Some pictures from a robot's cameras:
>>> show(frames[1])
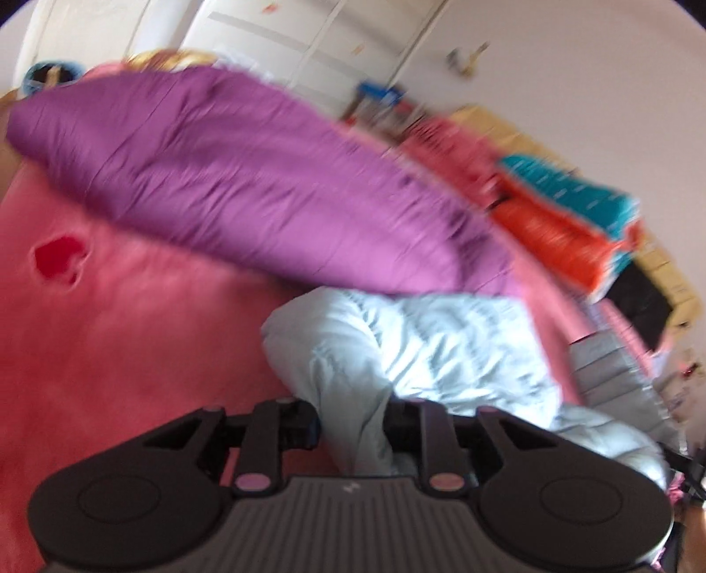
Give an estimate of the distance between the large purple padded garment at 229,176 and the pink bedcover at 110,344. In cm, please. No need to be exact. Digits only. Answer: 12
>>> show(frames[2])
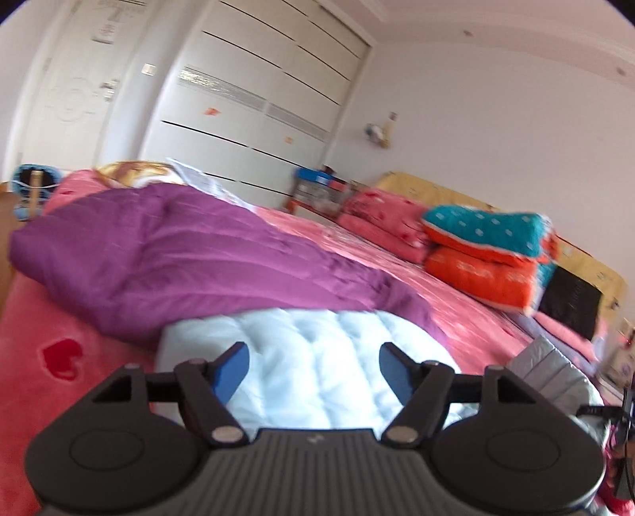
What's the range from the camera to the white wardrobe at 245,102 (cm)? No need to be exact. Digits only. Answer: 192
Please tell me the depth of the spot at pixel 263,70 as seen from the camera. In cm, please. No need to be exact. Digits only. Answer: 186
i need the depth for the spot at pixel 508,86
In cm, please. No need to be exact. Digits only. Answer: 146
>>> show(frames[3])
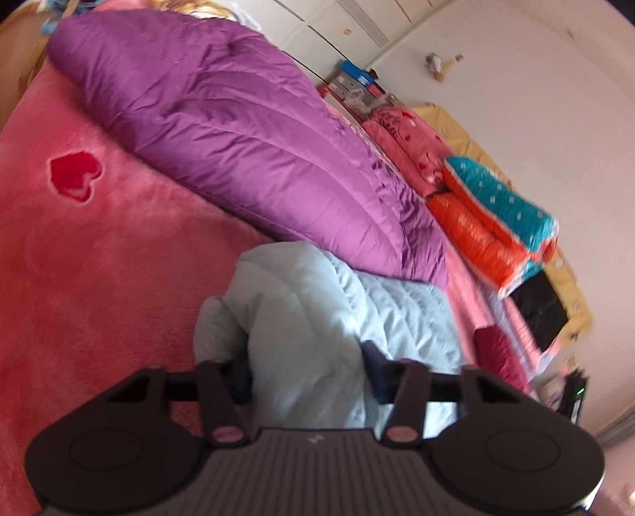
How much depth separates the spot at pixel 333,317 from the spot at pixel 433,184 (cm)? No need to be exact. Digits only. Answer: 123
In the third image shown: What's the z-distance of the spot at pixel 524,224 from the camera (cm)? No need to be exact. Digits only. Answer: 98
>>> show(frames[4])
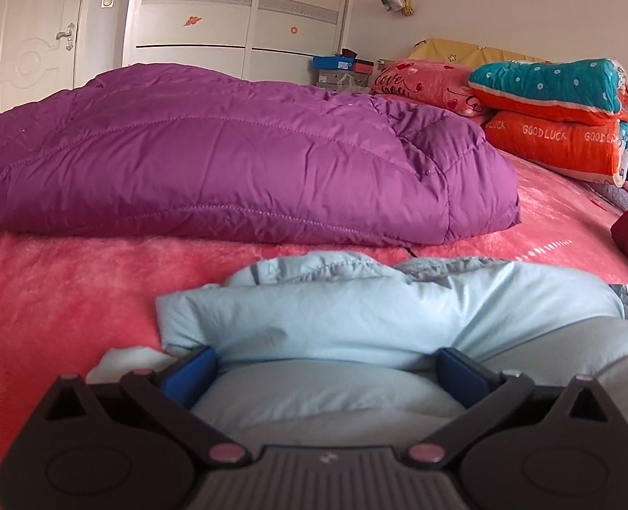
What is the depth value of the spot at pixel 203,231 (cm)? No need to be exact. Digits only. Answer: 19
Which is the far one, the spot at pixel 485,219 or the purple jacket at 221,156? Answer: spot at pixel 485,219
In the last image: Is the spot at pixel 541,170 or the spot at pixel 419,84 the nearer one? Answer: spot at pixel 541,170
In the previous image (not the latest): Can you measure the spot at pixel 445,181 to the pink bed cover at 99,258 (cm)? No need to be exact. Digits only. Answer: 150
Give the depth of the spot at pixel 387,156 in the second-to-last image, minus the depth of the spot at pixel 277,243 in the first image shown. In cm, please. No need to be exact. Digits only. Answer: 131
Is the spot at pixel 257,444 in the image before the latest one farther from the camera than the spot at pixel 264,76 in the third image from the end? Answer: nope
